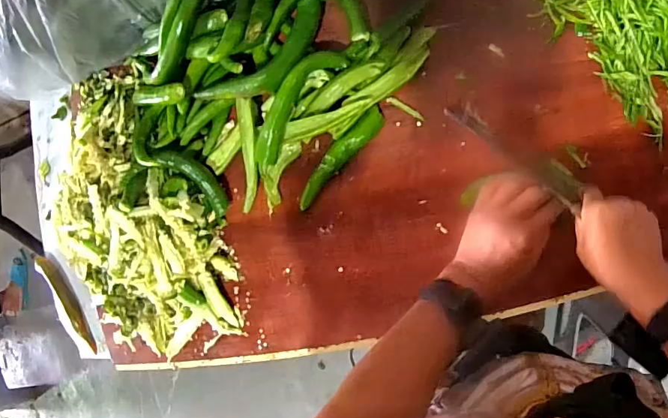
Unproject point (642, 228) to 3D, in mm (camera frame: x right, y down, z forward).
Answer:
(254, 22, 323)

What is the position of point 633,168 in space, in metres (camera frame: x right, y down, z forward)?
(0.320, -0.041, 0.420)

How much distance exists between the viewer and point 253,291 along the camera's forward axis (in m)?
0.528

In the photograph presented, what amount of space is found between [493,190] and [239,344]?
344 mm

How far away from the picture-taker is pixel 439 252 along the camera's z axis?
18.96 inches

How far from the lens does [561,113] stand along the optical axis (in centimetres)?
44.3

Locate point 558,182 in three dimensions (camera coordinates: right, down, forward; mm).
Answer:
(233, -26, 442)

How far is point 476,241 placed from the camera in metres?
0.432

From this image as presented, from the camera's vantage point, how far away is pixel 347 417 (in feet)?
1.074

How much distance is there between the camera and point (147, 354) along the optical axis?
21.72 inches

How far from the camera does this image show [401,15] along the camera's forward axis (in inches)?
19.02

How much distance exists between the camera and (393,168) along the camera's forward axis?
488 millimetres

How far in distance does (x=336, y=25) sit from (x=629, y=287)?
1.333ft

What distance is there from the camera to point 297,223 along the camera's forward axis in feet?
1.682
